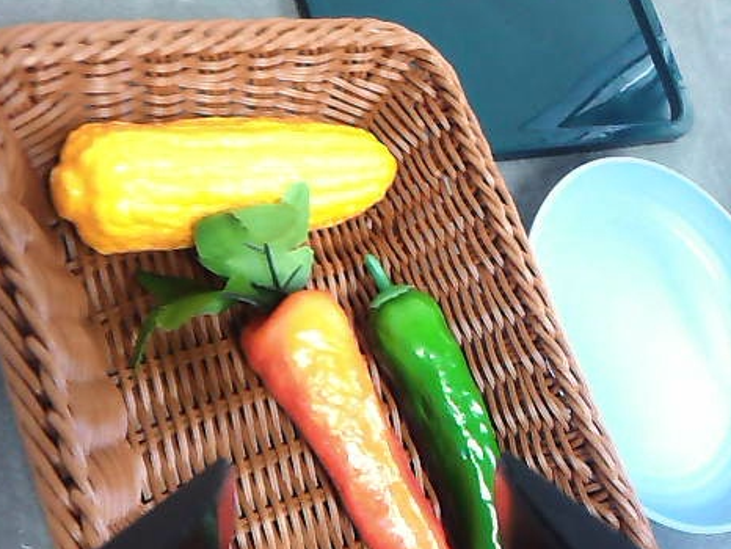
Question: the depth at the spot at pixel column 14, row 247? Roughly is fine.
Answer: Estimated at 20 centimeters.

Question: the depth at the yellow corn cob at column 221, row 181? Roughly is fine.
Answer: Estimated at 25 centimeters.

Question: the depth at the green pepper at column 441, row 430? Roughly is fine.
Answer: Estimated at 28 centimeters.

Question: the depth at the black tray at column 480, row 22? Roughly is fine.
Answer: Estimated at 42 centimeters.

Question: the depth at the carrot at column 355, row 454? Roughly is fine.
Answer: Estimated at 26 centimeters.

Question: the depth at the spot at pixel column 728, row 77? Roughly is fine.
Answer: Estimated at 53 centimeters.

